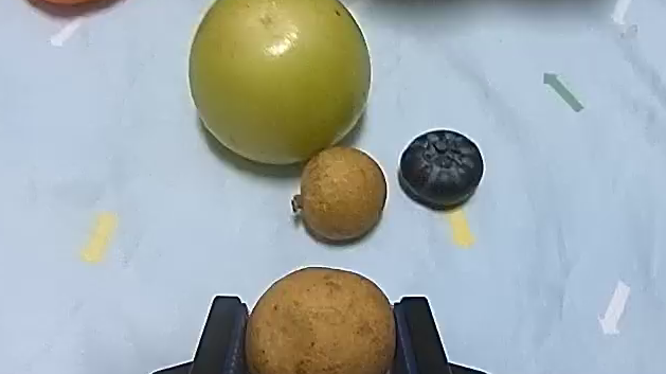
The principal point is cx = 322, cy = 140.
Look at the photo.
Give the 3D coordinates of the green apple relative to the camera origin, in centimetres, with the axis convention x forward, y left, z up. (15.3, 0.9, 1.9)
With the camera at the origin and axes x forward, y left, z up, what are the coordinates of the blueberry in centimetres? (16.8, -3.2, -0.4)
